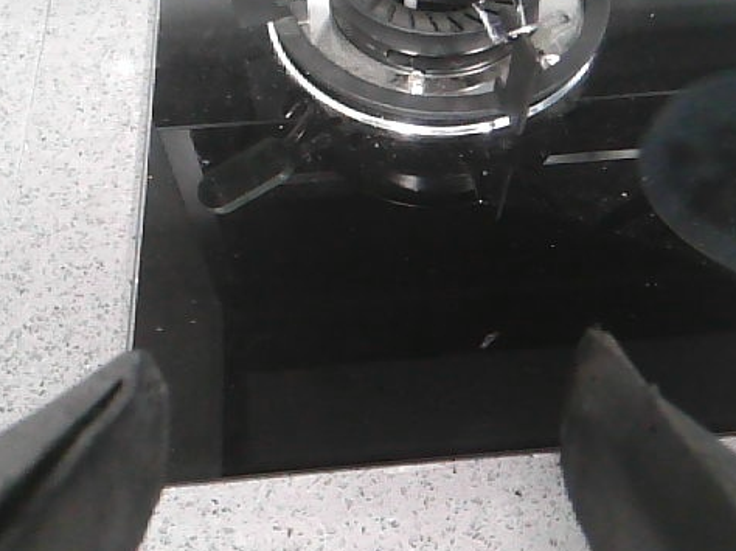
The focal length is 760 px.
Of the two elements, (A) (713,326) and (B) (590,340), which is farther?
(A) (713,326)

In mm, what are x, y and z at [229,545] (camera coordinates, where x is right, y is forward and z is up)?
(-50, 282, -97)

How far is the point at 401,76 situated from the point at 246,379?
165mm

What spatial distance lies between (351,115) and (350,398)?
5.54 inches

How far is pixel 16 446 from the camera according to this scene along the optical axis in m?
0.082

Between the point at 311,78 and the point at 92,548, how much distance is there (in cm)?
31.2

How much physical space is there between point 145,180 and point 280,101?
3.03 inches

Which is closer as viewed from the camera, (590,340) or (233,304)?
(590,340)

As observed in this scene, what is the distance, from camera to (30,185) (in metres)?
0.360

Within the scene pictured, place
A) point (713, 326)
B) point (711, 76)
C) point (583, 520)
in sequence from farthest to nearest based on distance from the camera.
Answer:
1. point (711, 76)
2. point (713, 326)
3. point (583, 520)

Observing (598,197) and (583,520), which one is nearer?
(583,520)

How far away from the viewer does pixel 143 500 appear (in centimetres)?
10.6

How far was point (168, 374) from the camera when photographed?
0.312 meters

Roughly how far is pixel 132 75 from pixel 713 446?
369 millimetres

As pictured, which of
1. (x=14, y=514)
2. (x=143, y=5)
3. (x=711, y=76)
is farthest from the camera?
(x=143, y=5)

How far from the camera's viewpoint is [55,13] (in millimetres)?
415

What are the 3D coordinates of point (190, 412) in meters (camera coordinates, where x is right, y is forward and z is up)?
(-0.070, 0.304, -0.053)

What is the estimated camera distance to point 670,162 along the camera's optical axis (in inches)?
14.06

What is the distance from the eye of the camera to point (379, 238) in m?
0.341

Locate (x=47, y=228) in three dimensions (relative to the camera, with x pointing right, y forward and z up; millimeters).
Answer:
(-145, 349, 21)

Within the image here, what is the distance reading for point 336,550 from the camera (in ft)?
0.923

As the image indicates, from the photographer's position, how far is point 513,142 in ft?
1.197
